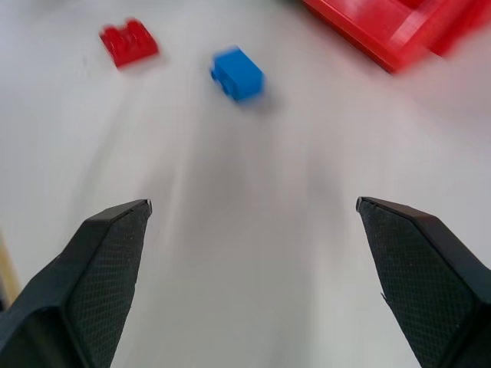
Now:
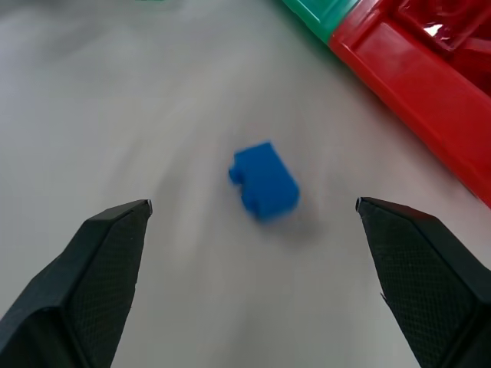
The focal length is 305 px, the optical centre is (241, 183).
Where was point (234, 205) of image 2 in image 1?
[215, 99]
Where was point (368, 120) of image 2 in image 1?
[308, 33]
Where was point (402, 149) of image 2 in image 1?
[335, 49]
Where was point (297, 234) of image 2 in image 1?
[264, 110]
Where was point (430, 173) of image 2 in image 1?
[357, 62]
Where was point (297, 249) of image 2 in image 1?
[265, 118]
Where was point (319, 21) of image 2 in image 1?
out of view
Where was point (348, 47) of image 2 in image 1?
out of view
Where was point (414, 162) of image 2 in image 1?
[344, 56]
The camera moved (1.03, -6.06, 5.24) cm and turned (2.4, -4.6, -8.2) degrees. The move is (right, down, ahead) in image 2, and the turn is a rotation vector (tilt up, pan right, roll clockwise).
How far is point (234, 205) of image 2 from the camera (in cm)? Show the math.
In image 1: (215, 99)
Lens distortion: small
Without the rotation = (215, 99) rotated by (-2.4, 4.6, 8.2) degrees = (251, 112)
Disparity in y = 112 − 205 = -93 px
Pixels from centre = 112 − 183 = -71 px
Depth = (focal length × move down − pixels from centre × move ahead) / disparity = (305 × (-6.06) − (-71) × 5.24) / (-93) = (-1848.3 − (-372.04)) / (-93) = -1476.26 / (-93) = 15.9 cm
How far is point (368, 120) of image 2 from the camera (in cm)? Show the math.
In image 1: (308, 33)
Lens distortion: small
Without the rotation = (308, 33) rotated by (-2.4, 4.6, 8.2) degrees = (353, 58)
Disparity in y = 58 − 120 = -62 px
Pixels from centre = 58 − 183 = -125 px
Depth = (focal length × move down − pixels from centre × move ahead) / disparity = (305 × (-6.06) − (-125) × 5.24) / (-62) = (-1848.3 − (-655)) / (-62) = -1193.3 / (-62) = 19.2 cm
